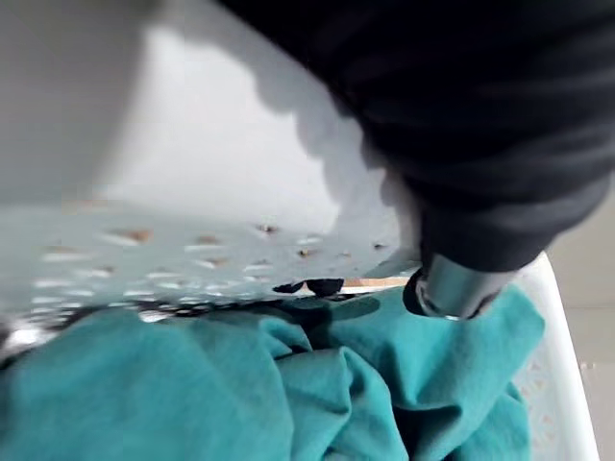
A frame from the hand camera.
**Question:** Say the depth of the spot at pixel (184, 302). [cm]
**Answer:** 10.1

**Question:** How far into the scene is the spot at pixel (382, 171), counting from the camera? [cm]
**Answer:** 6.1

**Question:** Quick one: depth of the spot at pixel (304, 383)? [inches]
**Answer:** 3.9

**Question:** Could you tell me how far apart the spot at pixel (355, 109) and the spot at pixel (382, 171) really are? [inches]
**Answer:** 0.5

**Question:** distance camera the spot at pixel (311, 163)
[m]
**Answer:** 0.055

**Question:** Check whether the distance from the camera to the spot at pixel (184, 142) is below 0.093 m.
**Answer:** Yes

